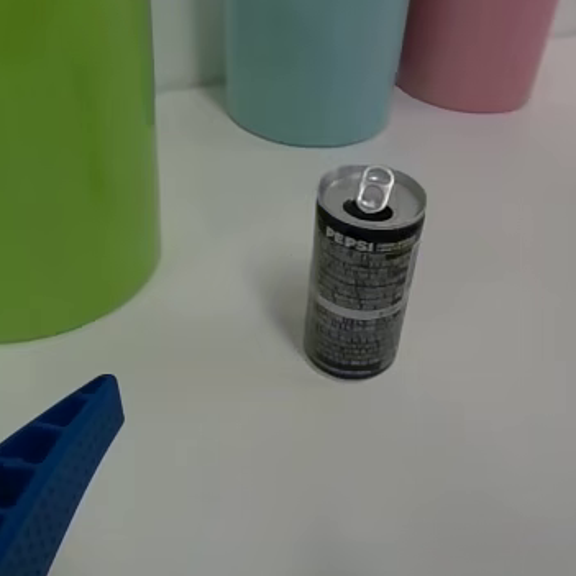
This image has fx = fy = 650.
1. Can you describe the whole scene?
A small dark Pepsi can stands on a white surface with its tab raised. Behind and to the left of it are three round containers in green, light blue and pink. Part of a blue gripper finger shows at the lower left.
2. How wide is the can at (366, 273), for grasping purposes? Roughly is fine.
5 cm
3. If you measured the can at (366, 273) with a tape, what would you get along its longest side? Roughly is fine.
11 cm
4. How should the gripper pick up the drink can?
Grip it gently around its sides and keep it upright, since the top looks open and it could spill or dent.
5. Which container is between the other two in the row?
The light blue container is between the green one and the pink one.
